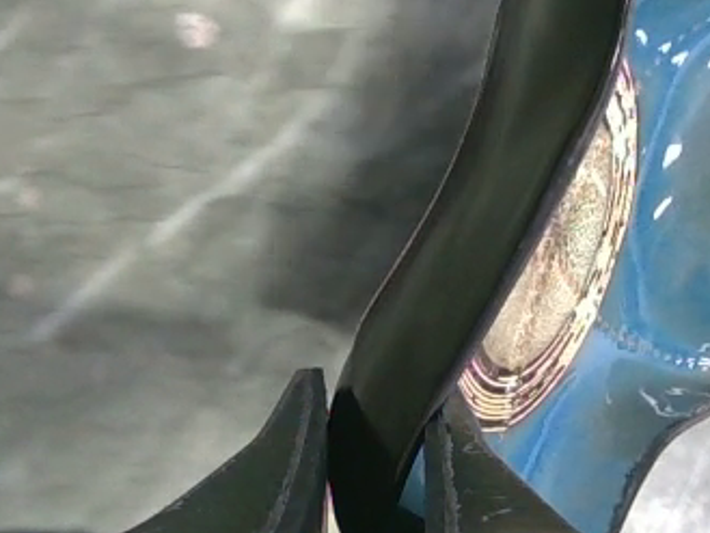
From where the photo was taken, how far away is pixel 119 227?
16.9cm

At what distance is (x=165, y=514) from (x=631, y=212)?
19.4cm

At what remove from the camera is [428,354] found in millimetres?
123

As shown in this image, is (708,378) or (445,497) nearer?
(445,497)

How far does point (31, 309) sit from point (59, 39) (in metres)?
0.048

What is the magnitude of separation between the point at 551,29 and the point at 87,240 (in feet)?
0.307

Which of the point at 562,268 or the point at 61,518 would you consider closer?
the point at 61,518

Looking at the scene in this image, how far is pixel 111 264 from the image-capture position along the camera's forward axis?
0.169m

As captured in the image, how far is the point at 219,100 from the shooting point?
178 mm

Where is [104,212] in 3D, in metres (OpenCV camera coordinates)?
(-0.047, -0.010, 0.166)

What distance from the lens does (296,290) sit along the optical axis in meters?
0.205

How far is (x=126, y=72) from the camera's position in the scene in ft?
0.532

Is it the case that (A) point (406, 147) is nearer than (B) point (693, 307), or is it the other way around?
(A) point (406, 147)

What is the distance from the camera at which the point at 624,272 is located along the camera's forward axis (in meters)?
0.257

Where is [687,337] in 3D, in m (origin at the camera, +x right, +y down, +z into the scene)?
(0.109, 0.023, 0.268)

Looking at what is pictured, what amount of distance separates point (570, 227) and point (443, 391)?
11.2cm

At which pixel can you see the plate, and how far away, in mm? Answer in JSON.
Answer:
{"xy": [648, 201], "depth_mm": 248}

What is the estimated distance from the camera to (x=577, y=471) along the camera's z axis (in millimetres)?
236
